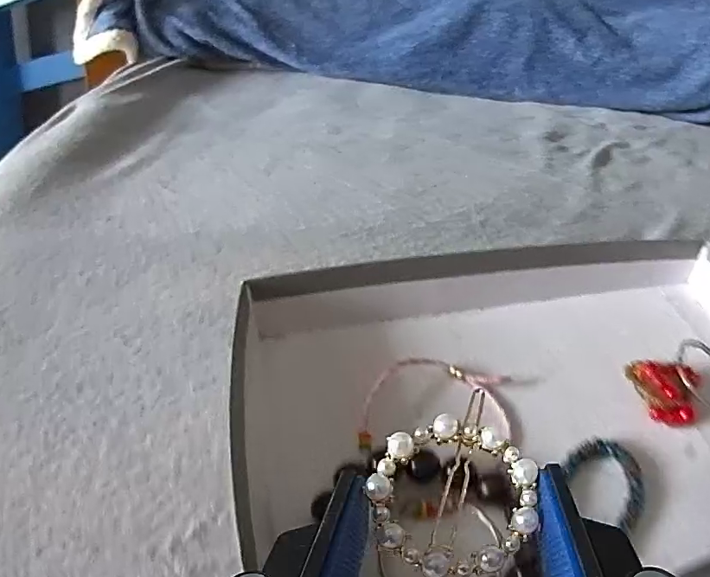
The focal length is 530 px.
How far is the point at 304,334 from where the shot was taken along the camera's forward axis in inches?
11.06

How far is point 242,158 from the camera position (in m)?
0.492

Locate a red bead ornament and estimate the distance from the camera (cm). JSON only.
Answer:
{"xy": [662, 394], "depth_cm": 22.0}

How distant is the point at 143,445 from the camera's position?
22.4 cm

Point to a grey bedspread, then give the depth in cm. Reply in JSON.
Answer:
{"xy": [109, 346], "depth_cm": 27.9}

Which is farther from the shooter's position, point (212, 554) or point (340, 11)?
point (340, 11)

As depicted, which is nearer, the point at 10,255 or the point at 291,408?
the point at 291,408

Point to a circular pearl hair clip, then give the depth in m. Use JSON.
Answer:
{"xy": [452, 502], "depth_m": 0.193}

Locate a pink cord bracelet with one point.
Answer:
(446, 389)

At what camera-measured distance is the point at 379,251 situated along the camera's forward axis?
354mm

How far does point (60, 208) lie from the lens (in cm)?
40.8

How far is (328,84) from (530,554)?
2.303 feet

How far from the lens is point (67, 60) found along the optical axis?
54.38 inches

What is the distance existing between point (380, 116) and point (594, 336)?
41.3 centimetres

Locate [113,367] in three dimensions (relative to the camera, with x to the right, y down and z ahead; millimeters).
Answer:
(-132, 38, 265)

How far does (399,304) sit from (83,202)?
0.308m

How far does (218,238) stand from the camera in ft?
1.214

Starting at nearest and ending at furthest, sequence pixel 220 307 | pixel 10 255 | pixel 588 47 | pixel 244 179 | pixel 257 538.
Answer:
pixel 257 538 → pixel 220 307 → pixel 10 255 → pixel 244 179 → pixel 588 47

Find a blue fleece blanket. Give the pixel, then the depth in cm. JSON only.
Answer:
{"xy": [498, 9], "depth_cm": 73.3}

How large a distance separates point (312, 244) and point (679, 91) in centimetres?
70.3

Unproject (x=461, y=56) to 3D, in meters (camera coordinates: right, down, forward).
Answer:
(0.149, -0.361, 0.758)

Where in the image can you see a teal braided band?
(606, 476)

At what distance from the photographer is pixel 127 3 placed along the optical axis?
0.713 meters
